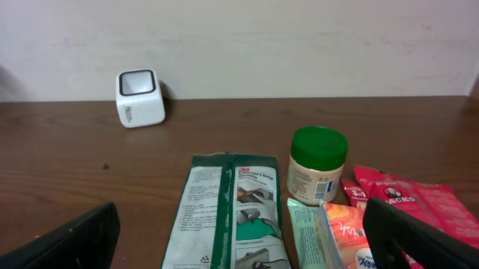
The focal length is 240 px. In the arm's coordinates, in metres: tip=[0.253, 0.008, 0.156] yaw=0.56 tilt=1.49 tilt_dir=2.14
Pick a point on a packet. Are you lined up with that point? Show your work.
Packet: pixel (428, 201)
Where the gripper would land, going straight down: below the image
Error right in the image ≈ 0.207 m
Error up in the image ≈ 0.135 m
Image right, in the arm's axes = (cos(yaw), sin(yaw)) = (cos(0.56), sin(0.56)) = (0.847, 0.531)
Image up, in the arm's axes = (-sin(yaw), cos(yaw)) = (-0.531, 0.847)
Move = error right × image right + error up × image up = 0.207 × (0.847, 0.531) + 0.135 × (-0.531, 0.847) = (0.104, 0.224) m
Target = tip + move = (0.253, 0.008) + (0.104, 0.224) = (0.357, 0.232) m
Length of the move = √(0.104² + 0.224²) = 0.247 m
Lined up (within 0.02 m)? 0.247 ≥ 0.02, so no
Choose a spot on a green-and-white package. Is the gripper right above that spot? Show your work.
Green-and-white package: pixel (225, 236)
Where the gripper would land, going straight down: below the image
Error right in the image ≈ -0.020 m
Error up in the image ≈ 0.107 m
Image right, in the arm's axes = (cos(yaw), sin(yaw)) = (cos(0.56), sin(0.56)) = (0.847, 0.531)
Image up, in the arm's axes = (-sin(yaw), cos(yaw)) = (-0.531, 0.847)
Move = error right × image right + error up × image up = -0.020 × (0.847, 0.531) + 0.107 × (-0.531, 0.847) = (-0.074, 0.080) m
Target = tip + move = (0.253, 0.008) + (-0.074, 0.080) = (0.179, 0.088) m
Length of the move = √((-0.074)² + 0.080²) = 0.109 m
Lined up (within 0.02 m)? 0.109 ≥ 0.02, so no
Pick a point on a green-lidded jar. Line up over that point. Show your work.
Green-lidded jar: pixel (319, 144)
Where the gripper would land, going straight down: below the image
Error right in the image ≈ 0.092 m
Error up in the image ≈ 0.180 m
Image right, in the arm's axes = (cos(yaw), sin(yaw)) = (cos(0.56), sin(0.56)) = (0.847, 0.531)
Image up, in the arm's axes = (-sin(yaw), cos(yaw)) = (-0.531, 0.847)
Move = error right × image right + error up × image up = 0.092 × (0.847, 0.531) + 0.180 × (-0.531, 0.847) = (-0.018, 0.201) m
Target = tip + move = (0.253, 0.008) + (-0.018, 0.201) = (0.235, 0.209) m
Length of the move = √((-0.018)² + 0.201²) = 0.202 m
Lined up before the move (within 0.02 m)? 0.202 ≥ 0.02, so no
